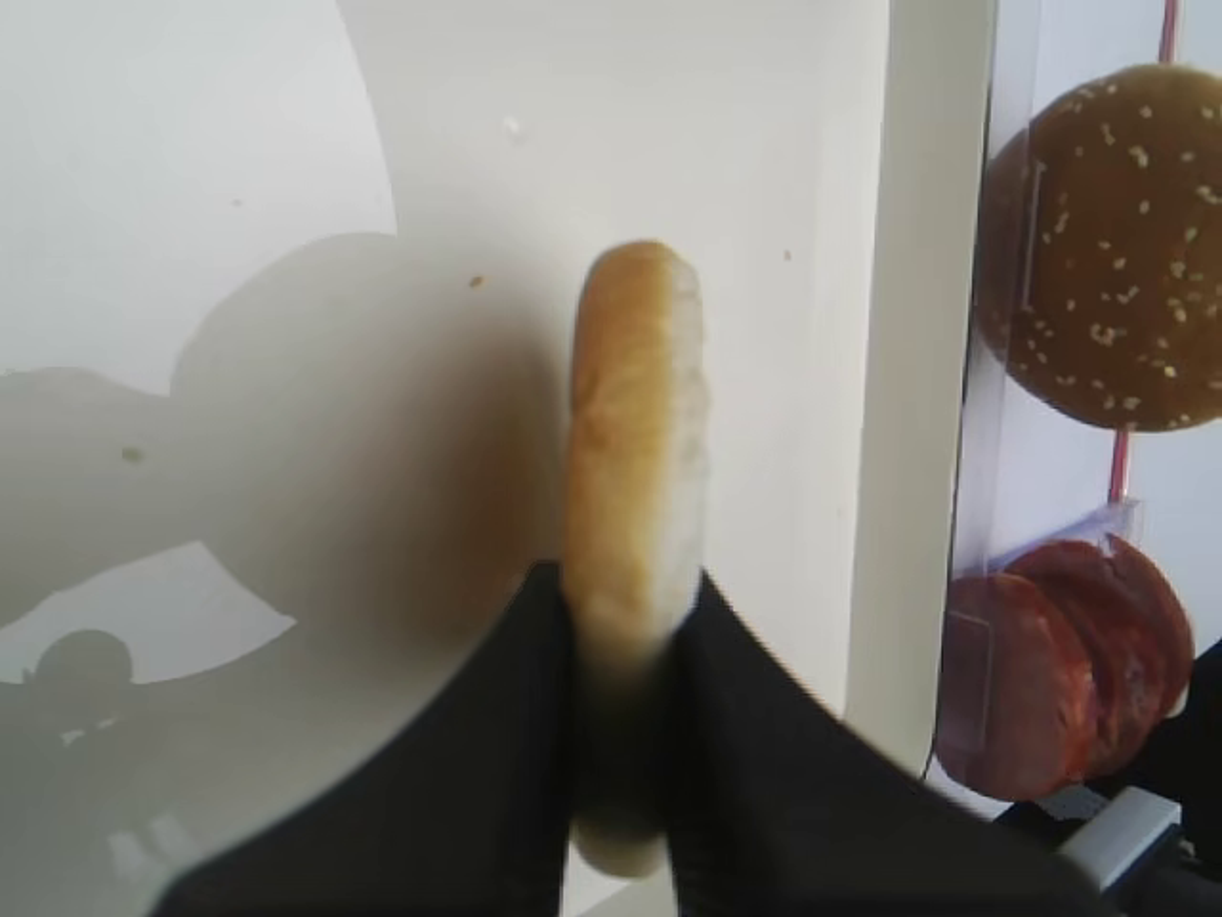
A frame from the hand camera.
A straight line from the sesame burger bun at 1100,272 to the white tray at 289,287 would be 18.7 cm long.
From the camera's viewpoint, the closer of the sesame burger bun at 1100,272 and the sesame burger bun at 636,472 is the sesame burger bun at 636,472.
